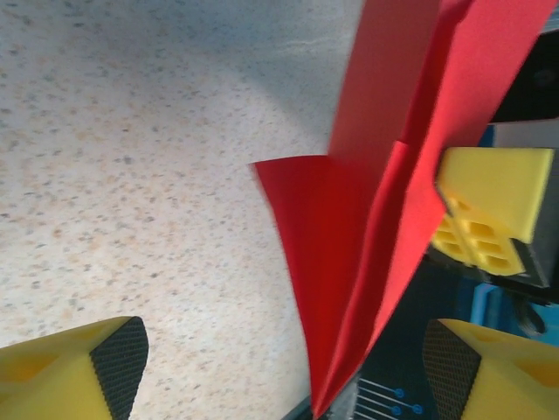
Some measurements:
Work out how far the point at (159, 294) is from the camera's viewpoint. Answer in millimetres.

221 mm

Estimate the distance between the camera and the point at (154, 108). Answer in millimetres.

200 mm

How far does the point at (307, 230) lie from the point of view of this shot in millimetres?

126 mm

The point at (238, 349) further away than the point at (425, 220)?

yes

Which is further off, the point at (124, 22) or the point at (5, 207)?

the point at (124, 22)

